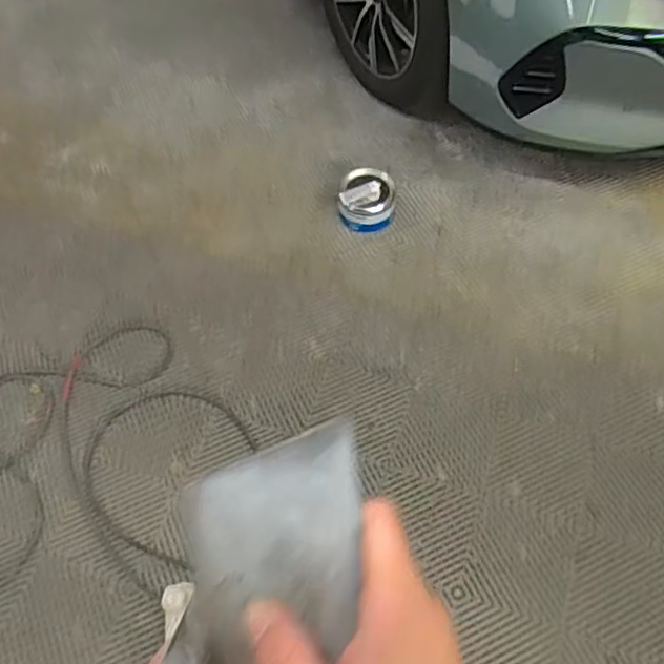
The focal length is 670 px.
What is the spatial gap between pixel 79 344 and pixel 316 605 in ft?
4.915

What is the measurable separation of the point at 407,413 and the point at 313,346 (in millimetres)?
283

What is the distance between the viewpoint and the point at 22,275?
68.66 inches

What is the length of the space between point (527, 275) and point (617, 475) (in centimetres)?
52.8

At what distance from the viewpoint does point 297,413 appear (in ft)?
5.047

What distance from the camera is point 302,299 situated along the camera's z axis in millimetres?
1670

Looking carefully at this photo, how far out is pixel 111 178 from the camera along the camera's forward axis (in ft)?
6.243

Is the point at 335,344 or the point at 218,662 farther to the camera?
the point at 335,344

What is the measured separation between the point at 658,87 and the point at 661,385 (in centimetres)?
66.5

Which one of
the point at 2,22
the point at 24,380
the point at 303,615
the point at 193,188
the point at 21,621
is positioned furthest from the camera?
the point at 2,22

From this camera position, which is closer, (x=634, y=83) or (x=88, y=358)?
(x=634, y=83)

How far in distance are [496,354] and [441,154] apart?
2.061ft

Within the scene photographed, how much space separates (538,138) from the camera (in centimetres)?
160.9

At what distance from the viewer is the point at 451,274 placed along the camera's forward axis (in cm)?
171.1

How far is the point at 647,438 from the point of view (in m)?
1.488

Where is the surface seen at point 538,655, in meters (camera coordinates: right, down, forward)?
(0.399, 0.624, 1.285)

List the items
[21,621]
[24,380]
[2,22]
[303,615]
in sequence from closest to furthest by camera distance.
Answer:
[303,615]
[21,621]
[24,380]
[2,22]

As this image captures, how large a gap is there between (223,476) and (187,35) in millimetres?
2178

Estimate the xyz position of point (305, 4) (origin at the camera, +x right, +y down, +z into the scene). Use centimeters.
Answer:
(-8.3, -101.4, 206.2)

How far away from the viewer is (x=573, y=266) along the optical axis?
66.21 inches

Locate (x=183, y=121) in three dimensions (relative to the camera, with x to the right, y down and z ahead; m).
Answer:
(-0.446, -0.633, 1.999)

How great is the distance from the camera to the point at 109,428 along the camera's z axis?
1549 mm
